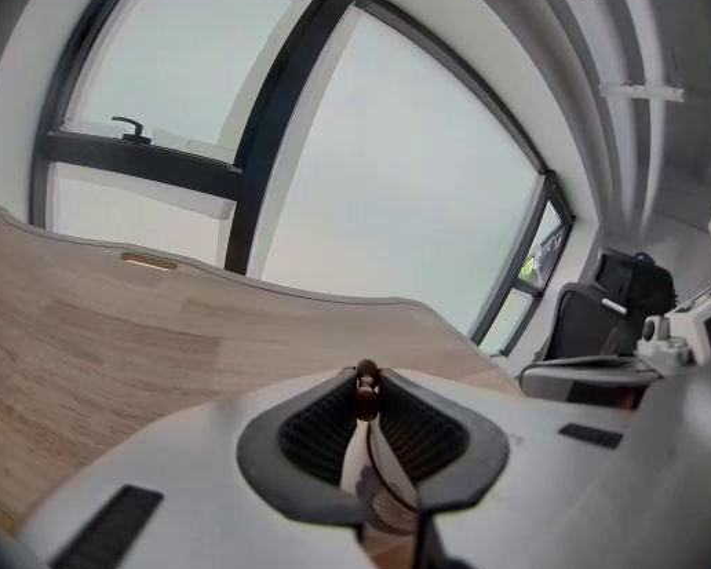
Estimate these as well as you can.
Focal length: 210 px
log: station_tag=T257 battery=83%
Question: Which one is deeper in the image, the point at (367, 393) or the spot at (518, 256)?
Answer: the spot at (518, 256)

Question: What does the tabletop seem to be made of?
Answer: Wood, or a wood-look laminate

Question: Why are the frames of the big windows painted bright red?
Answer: The window frames are not red; they are black or very dark grey.

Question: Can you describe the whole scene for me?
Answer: A gripper with black, ribbed jaws is in the foreground, with a wood-patterned tabletop beyond it. Large dark-framed windows with pale panes fill much of the background. On the right there is a dark chair and some pale equipment.

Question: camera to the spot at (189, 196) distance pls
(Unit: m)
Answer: 0.549 metres

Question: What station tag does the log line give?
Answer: The log line gives the station tag as T257.

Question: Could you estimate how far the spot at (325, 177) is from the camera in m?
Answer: 0.710 metres

